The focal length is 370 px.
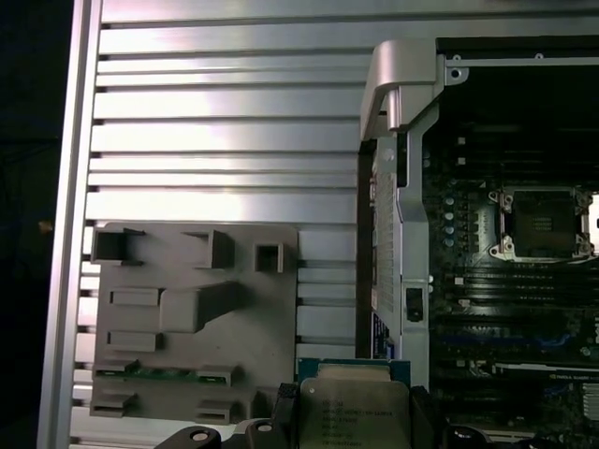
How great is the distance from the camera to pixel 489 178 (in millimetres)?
365

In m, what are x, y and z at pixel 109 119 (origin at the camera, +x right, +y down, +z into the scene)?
(-0.224, -0.130, 0.433)

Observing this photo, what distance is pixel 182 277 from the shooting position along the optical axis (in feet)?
1.31

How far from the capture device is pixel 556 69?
0.756 ft

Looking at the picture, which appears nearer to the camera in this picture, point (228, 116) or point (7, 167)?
point (228, 116)

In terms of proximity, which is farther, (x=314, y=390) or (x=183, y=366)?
(x=183, y=366)

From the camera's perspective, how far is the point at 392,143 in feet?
0.80

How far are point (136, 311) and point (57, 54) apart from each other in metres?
1.42

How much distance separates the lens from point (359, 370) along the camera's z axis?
5.41 inches

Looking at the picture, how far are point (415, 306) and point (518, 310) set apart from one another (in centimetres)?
19.8

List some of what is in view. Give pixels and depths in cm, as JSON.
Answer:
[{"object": "cpu", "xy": [355, 405], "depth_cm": 13.0}, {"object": "grey plastic tray", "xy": [188, 327], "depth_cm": 25.3}]

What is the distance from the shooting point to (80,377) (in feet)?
1.33

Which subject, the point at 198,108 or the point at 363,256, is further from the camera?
the point at 198,108

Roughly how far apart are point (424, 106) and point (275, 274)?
0.750 feet

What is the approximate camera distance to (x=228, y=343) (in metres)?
0.39

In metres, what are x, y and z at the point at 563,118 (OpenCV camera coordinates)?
(0.241, -0.101, 0.334)

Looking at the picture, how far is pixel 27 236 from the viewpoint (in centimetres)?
130.9

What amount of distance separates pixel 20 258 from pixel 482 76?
1.55m
